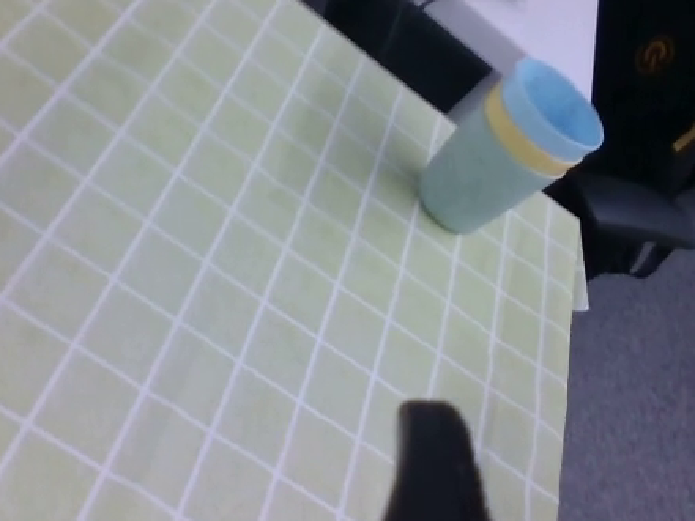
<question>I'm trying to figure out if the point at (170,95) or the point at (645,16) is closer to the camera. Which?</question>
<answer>point at (170,95)</answer>
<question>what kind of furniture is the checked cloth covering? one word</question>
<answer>Table</answer>
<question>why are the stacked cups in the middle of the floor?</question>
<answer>They're on the table, not the floor.</answer>
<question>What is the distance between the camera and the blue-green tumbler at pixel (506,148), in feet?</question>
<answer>1.9</answer>
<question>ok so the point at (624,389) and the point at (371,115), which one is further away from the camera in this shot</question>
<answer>point at (624,389)</answer>
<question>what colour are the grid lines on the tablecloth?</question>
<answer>The grid lines are white.</answer>
